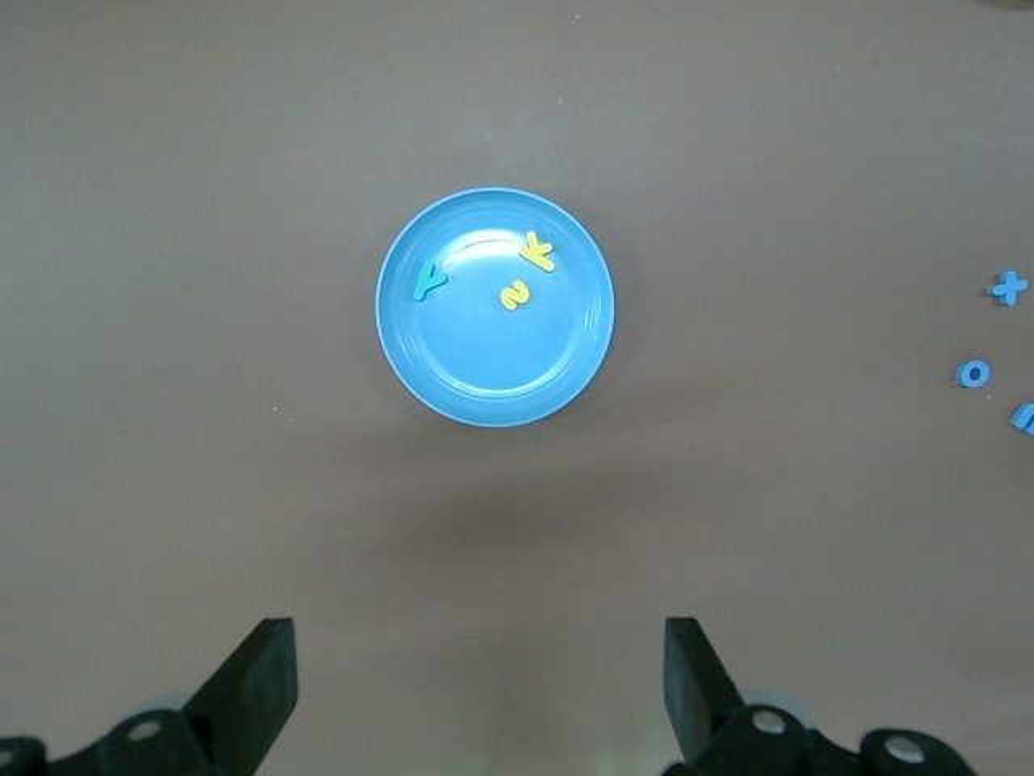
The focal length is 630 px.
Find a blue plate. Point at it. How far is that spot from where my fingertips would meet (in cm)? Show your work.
Where the fingertips would meet: at (482, 632), depth ≈ 16.4 cm
Blue plate: at (493, 286), depth ≈ 53.6 cm
Ahead = object depth - fingertip depth = 53.6 - 16.4 = 37.2 cm
Right of the fingertips ≈ -1.4 cm
Down from the fingertips ≈ -15.5 cm
Total distance = √(ahead² + right² + down²) = √(37.2² + (-1.4)² + (-15.5)²) = 40.3 cm
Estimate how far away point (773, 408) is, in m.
0.57
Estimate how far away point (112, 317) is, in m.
0.54
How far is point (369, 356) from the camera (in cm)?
55.1
